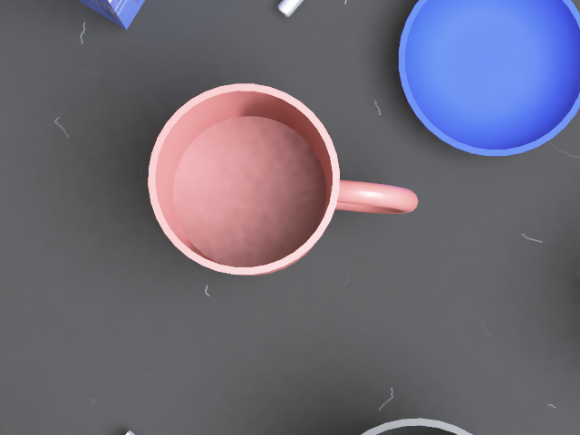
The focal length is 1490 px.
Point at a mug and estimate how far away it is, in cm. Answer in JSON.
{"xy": [253, 180], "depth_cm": 71.6}
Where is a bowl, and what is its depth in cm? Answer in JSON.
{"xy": [492, 71], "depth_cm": 71.8}
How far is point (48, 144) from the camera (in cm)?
72.1
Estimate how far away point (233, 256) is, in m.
0.714
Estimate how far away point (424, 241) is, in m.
0.719
